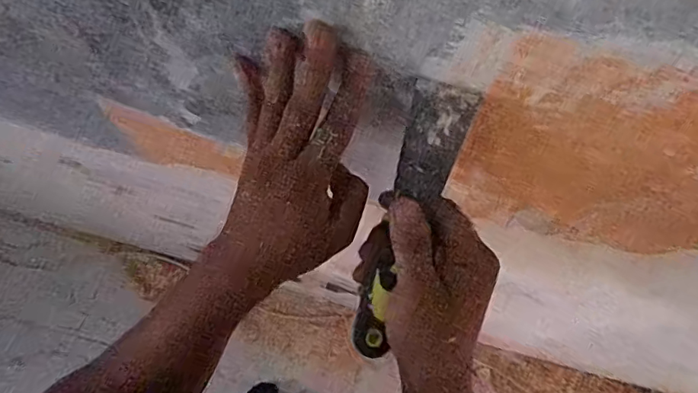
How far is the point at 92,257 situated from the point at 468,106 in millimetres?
677

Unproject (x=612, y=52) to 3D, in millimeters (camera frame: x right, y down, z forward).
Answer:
(123, -67, 237)

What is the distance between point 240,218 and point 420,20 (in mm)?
180

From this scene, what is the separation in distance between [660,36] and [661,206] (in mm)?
193

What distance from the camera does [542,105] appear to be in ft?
0.959

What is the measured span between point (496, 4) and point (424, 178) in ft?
0.399

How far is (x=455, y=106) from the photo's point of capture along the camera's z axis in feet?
0.996

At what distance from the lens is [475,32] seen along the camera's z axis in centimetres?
25.0

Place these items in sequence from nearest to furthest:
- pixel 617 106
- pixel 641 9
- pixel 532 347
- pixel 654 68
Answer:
pixel 641 9, pixel 654 68, pixel 617 106, pixel 532 347

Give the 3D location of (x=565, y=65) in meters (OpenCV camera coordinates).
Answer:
(0.108, -0.065, 0.254)

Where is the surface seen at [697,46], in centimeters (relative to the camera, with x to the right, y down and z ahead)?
(15.2, -6.6, 22.2)

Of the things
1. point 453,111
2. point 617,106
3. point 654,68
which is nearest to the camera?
point 654,68

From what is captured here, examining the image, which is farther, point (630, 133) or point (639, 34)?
point (630, 133)

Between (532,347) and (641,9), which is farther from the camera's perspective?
(532,347)

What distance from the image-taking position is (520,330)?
1.475 m

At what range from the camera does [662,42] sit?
224mm

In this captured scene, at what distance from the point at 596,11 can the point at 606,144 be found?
4.84 inches

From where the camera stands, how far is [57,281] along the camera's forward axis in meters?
0.745

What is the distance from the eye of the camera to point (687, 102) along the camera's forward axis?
0.258 meters

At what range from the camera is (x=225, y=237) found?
354 mm

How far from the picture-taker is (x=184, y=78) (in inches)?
15.20

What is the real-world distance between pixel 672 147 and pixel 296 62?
22.5cm
